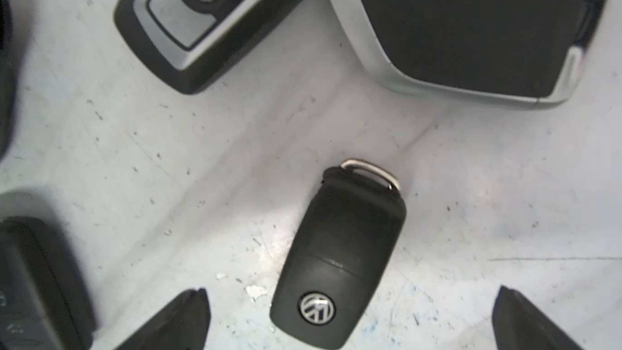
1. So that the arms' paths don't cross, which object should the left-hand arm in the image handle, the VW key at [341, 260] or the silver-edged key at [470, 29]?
the VW key
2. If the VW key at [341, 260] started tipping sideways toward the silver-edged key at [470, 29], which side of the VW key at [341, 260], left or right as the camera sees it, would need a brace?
right
